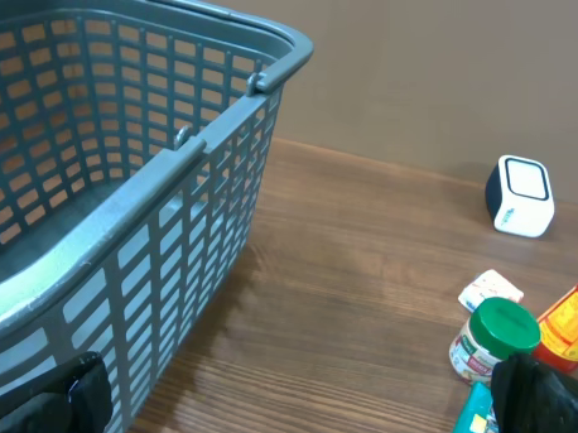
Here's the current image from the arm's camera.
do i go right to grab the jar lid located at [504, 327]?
yes
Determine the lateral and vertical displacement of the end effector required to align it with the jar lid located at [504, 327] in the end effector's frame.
right 0.201 meters and down 0.202 meters
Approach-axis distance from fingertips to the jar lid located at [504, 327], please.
~0.260 meters
